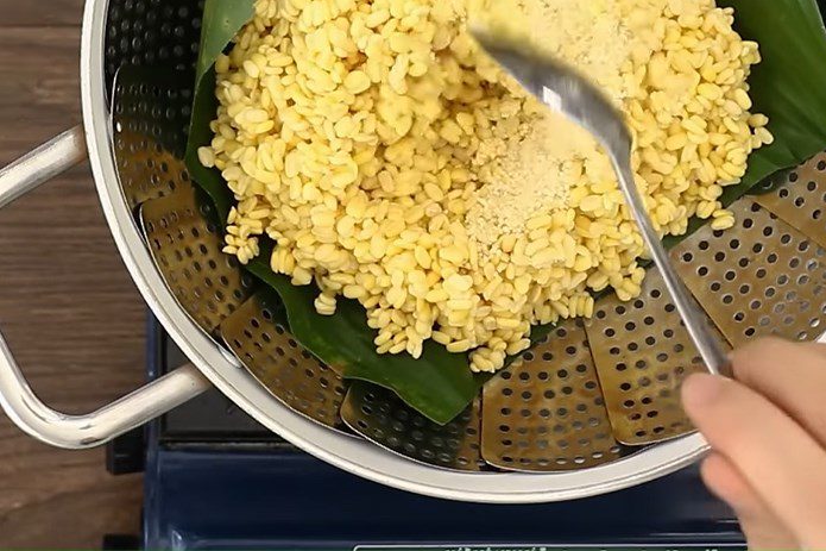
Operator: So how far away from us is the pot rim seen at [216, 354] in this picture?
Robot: approximately 53.7 centimeters
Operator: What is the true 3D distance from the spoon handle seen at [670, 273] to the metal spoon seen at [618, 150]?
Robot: approximately 4.6 centimeters
